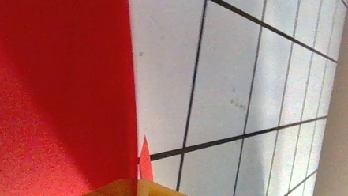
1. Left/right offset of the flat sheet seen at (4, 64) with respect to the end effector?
left by 0.044 metres
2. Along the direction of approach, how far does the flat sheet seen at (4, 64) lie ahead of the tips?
0.029 metres
